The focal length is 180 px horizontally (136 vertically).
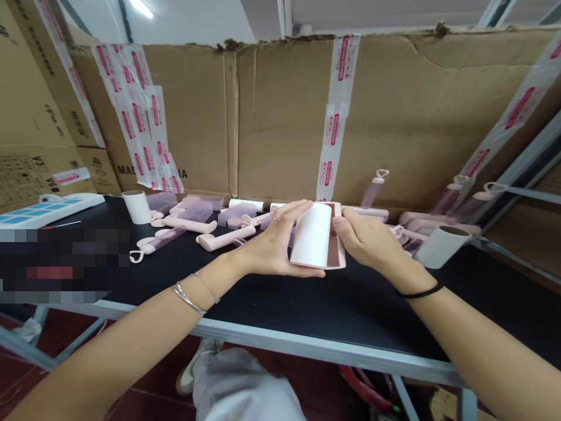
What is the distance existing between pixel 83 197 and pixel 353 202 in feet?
2.492

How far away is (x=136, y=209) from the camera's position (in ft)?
1.254

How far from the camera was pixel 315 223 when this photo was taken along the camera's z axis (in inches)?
9.54

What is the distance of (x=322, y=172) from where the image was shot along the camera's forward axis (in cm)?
49.9

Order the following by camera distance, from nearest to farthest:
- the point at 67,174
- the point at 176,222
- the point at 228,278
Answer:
the point at 228,278
the point at 176,222
the point at 67,174

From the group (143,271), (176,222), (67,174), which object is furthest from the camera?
(67,174)

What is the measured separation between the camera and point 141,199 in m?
0.380

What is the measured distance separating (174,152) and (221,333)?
20.74 inches

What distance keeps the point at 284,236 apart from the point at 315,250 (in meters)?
0.044

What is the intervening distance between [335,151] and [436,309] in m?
0.413

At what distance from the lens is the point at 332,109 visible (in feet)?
1.369

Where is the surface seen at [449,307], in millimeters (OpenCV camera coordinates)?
(170, 132, 216)

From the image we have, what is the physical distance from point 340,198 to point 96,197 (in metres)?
0.697

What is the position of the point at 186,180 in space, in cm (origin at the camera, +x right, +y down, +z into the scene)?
(-28.0, -11.8, 51.6)

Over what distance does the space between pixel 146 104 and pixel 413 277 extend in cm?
66.4

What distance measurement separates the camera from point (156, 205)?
505 millimetres

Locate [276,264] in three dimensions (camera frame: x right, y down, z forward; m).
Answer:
(-0.005, 0.086, 0.225)

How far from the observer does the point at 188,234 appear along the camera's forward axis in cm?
39.5

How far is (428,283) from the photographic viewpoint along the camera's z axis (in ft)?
0.762

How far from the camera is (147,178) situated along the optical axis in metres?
0.517

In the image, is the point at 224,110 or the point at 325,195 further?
the point at 325,195

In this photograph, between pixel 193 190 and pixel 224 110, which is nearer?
pixel 224 110
